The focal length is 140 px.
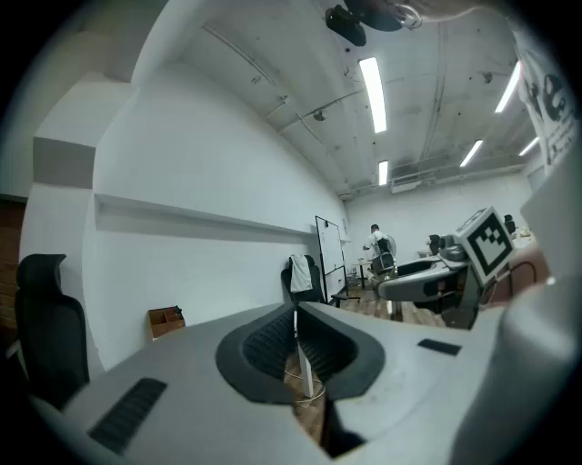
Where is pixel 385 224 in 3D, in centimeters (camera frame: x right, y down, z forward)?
(332.2, -26.4, 435.6)

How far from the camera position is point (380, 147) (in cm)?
251.5

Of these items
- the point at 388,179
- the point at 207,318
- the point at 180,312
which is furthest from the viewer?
the point at 388,179

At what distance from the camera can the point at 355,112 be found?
1.696m

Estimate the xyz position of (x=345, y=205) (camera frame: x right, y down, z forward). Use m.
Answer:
(2.120, -1.062, 5.235)

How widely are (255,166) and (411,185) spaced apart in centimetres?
485.4

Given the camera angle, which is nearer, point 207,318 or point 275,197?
point 207,318

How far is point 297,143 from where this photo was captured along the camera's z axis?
237.5 centimetres

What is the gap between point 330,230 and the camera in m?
2.566

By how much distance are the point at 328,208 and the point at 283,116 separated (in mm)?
2236

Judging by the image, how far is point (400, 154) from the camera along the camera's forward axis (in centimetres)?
268.5

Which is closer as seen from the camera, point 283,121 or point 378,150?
point 283,121

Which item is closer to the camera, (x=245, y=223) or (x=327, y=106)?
(x=245, y=223)

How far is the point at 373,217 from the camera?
4.608m

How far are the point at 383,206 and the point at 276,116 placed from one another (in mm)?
4558

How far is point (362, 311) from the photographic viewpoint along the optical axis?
7.837 feet

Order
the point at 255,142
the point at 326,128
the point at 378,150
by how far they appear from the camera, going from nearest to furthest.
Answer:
the point at 255,142 → the point at 326,128 → the point at 378,150

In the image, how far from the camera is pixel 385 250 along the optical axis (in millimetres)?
2228

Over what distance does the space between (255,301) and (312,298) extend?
708mm

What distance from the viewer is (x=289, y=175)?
1975 mm

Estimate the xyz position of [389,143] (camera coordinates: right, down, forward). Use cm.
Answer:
(217.8, -197.7, 236.8)

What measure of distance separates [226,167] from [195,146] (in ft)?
1.005

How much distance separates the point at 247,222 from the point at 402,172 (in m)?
4.623
